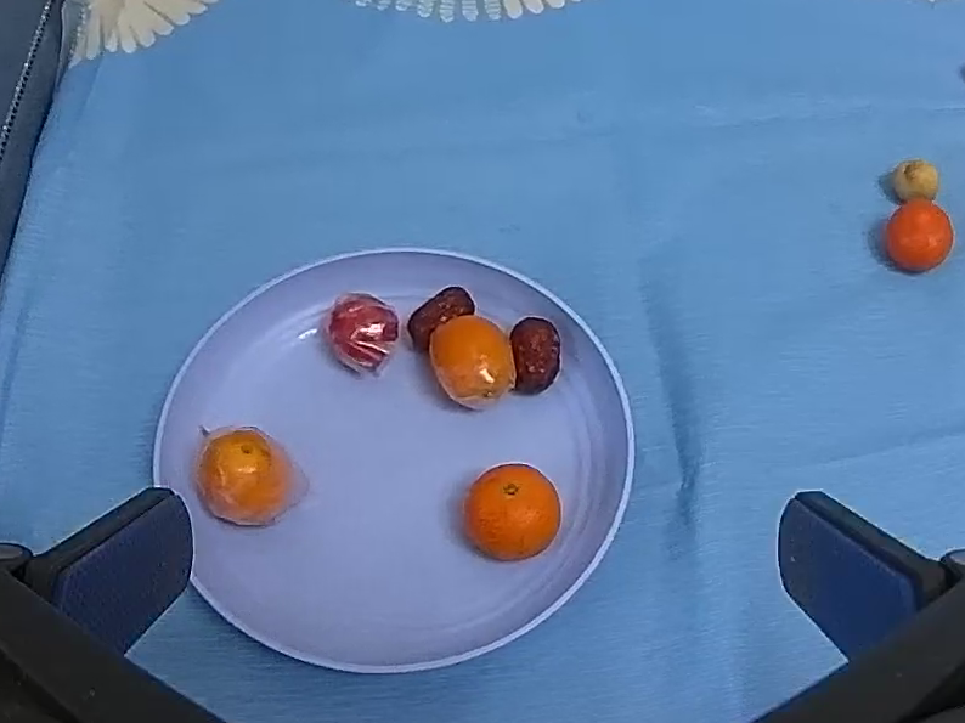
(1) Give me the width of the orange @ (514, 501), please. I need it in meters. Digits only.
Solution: 0.038
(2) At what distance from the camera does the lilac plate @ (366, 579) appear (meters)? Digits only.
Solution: 0.352
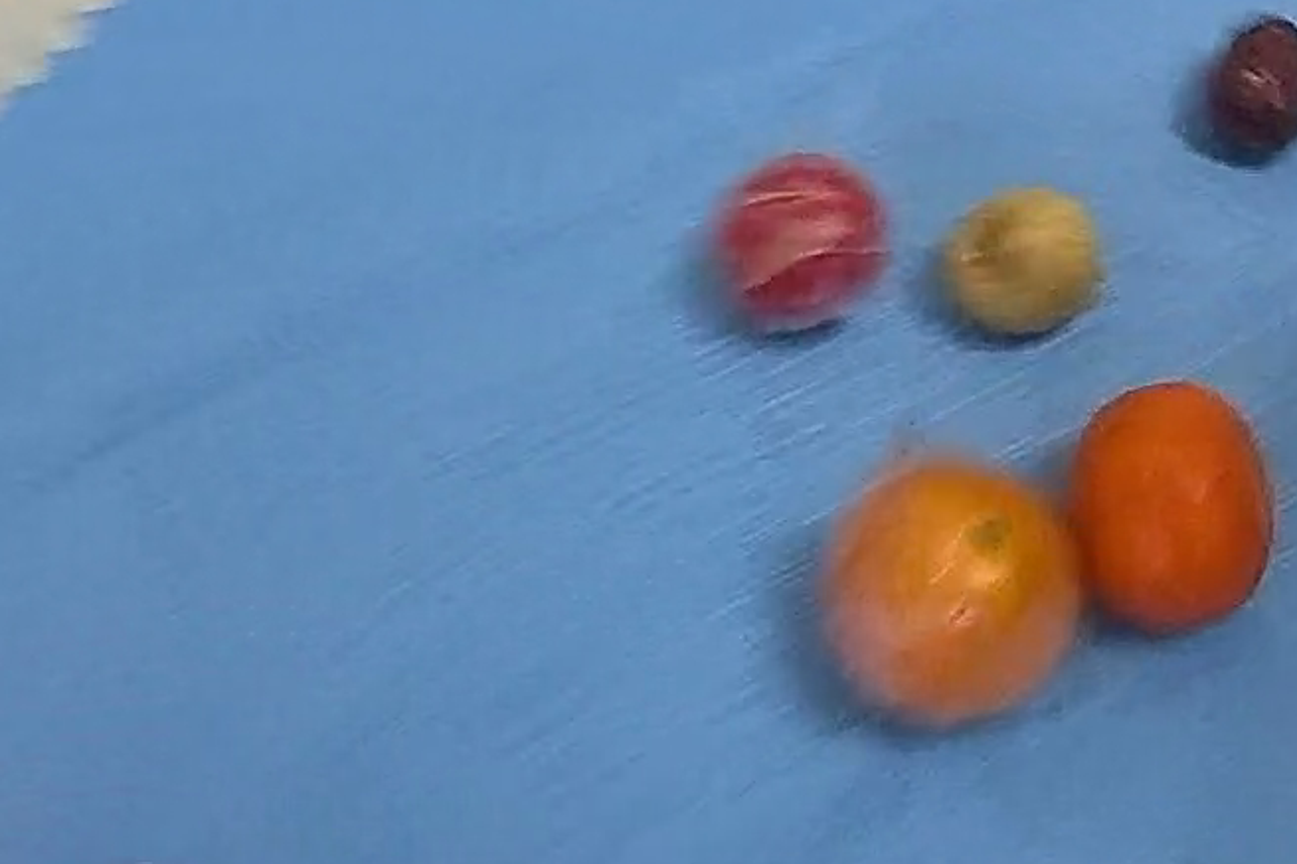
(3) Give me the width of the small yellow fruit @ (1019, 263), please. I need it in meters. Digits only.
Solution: 0.028
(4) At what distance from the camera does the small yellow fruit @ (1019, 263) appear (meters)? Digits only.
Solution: 0.244
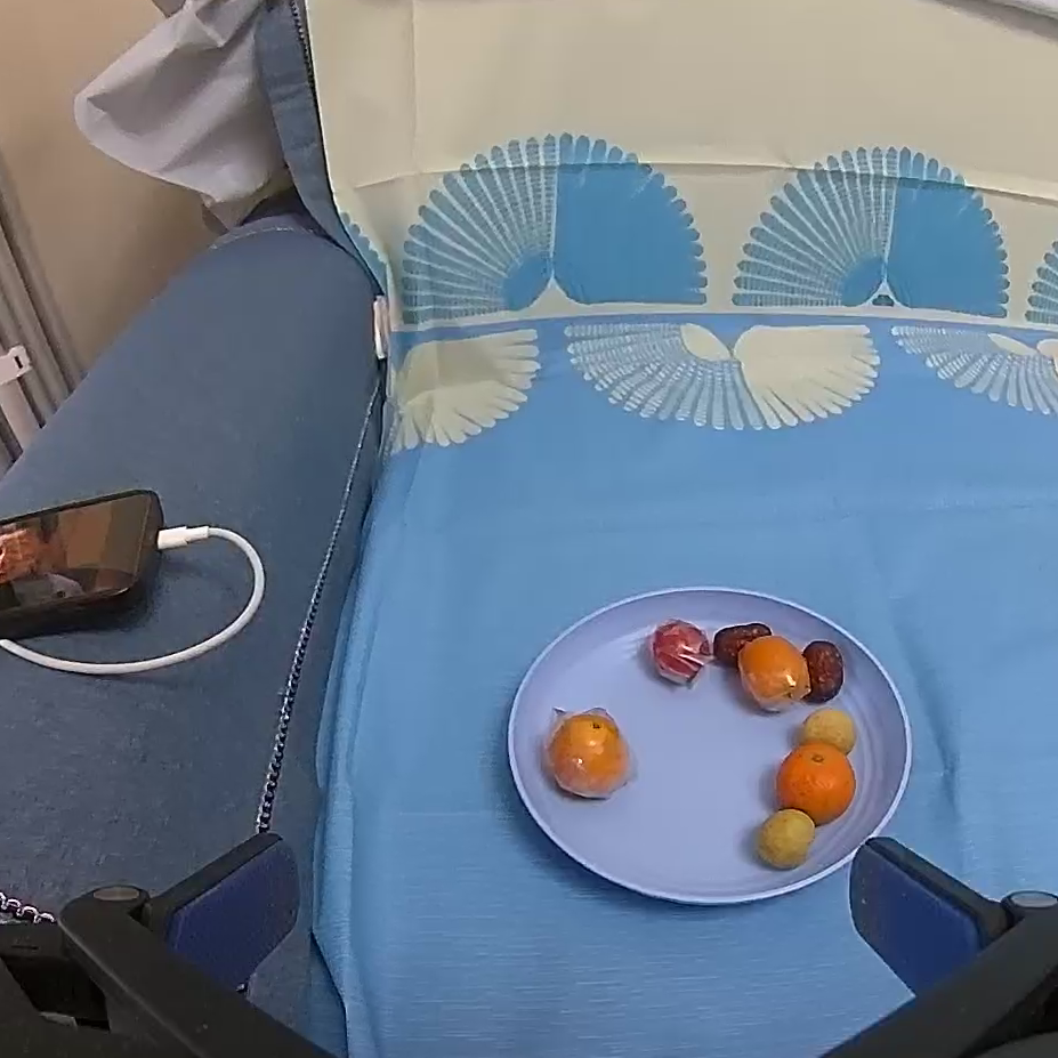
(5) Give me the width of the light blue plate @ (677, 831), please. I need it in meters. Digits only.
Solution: 0.202
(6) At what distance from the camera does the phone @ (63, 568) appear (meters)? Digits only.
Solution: 0.311
